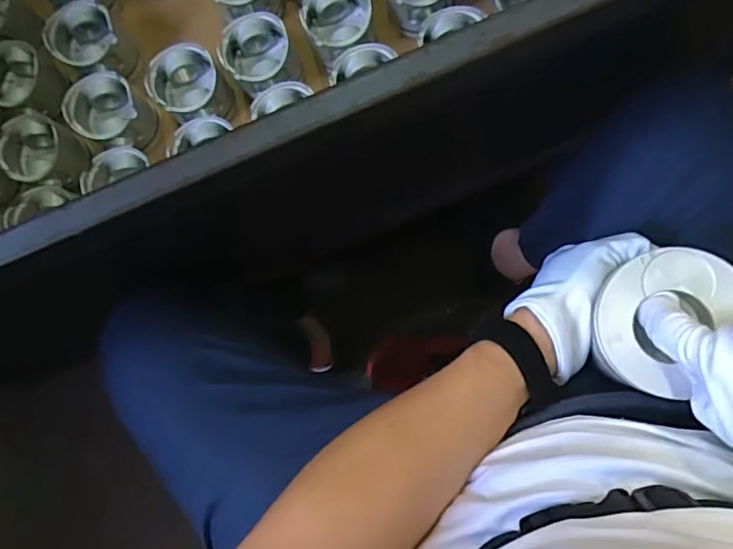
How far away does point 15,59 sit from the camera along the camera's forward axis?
0.769 metres

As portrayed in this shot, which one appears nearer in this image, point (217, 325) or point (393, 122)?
point (217, 325)

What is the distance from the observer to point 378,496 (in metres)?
0.272

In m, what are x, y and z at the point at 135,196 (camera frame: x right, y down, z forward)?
(-0.130, -0.044, 0.317)

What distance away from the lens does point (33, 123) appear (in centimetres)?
75.2

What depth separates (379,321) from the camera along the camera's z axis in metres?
0.935

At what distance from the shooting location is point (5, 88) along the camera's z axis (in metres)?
0.791

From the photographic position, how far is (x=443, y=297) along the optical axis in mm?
950

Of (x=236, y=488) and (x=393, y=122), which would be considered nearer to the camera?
(x=236, y=488)

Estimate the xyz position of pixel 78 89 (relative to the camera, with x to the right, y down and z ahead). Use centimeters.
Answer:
(-39.0, -25.1, 76.1)

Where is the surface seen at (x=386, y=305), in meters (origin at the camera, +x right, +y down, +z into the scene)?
(0.033, 0.051, 0.936)

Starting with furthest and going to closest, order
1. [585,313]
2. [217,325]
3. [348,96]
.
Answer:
1. [217,325]
2. [585,313]
3. [348,96]

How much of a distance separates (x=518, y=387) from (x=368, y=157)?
574mm

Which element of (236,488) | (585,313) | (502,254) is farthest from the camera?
(502,254)

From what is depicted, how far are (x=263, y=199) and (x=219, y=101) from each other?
14.5 centimetres

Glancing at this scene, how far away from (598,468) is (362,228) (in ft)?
2.085

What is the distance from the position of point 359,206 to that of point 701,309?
599mm

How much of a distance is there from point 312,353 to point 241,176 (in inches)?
10.85

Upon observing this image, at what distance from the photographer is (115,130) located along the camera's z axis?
30.04 inches

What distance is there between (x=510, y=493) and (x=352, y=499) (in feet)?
0.286

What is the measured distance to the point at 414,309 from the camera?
94.6 centimetres

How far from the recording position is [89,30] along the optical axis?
809 millimetres

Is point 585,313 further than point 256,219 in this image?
No
